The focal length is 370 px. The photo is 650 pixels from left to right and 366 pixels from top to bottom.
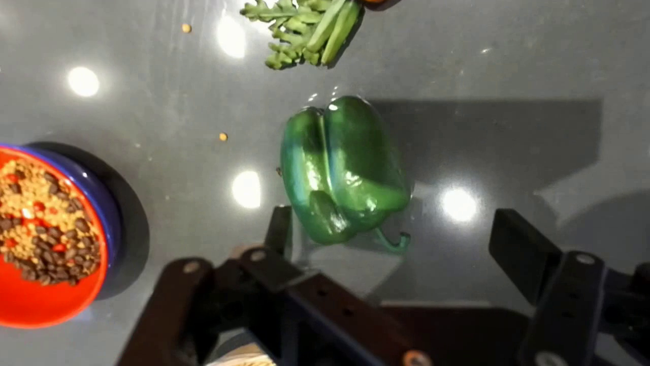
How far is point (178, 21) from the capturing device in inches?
10.16

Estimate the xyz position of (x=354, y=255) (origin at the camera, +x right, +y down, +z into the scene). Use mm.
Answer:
(24, 60, 306)

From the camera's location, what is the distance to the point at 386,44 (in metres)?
0.255

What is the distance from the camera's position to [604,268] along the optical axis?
0.113 meters

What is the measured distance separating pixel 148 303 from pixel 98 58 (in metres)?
0.244

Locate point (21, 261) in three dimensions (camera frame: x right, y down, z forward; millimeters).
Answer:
(-249, 64, 306)

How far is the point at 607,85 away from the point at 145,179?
34.4 centimetres

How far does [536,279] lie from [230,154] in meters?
0.221

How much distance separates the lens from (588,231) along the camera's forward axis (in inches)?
11.29

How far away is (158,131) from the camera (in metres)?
0.284

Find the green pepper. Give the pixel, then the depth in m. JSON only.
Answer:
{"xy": [339, 173], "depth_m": 0.205}

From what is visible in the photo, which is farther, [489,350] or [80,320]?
[80,320]

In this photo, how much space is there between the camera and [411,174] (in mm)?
282

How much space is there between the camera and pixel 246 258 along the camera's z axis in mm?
114

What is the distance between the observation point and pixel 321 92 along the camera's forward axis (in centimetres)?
26.8

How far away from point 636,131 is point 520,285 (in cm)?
20.6

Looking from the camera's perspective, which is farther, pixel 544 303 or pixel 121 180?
pixel 121 180

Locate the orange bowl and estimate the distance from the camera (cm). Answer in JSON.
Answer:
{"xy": [38, 308], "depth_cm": 29.3}

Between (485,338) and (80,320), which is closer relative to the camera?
(485,338)
